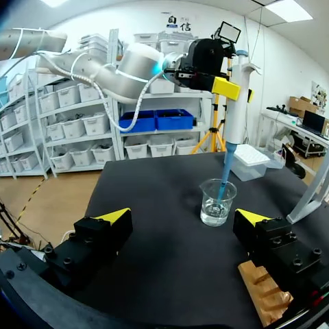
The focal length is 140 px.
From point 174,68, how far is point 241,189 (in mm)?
363

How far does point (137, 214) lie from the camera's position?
1.029 feet

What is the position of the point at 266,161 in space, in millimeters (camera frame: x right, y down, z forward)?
(307, -7, 361)

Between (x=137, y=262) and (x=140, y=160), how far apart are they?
1.234 feet

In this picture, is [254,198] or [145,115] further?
[145,115]

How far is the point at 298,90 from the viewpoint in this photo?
1.884 m

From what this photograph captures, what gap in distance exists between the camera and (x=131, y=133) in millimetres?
1617

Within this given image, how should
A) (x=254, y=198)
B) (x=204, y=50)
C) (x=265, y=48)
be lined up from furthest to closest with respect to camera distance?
(x=265, y=48) → (x=254, y=198) → (x=204, y=50)

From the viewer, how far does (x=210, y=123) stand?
1.666m

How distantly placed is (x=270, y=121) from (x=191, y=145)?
172.5cm

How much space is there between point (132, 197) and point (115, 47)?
1.604m

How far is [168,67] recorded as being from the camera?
0.306m

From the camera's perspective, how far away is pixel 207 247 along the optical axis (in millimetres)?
228

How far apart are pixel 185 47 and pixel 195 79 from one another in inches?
61.54

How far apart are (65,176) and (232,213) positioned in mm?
2281

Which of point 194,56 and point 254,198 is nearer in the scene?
point 194,56

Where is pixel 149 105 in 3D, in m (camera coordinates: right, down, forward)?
(-0.243, -0.861, 1.993)

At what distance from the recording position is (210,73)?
22.8 cm

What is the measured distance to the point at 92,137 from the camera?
5.210 ft

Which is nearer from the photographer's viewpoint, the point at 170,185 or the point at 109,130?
the point at 170,185

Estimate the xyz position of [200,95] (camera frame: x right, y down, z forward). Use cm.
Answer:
(39.4, -78.9, 148.6)

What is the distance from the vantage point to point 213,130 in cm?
157.1

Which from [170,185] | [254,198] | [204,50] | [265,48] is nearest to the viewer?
[204,50]
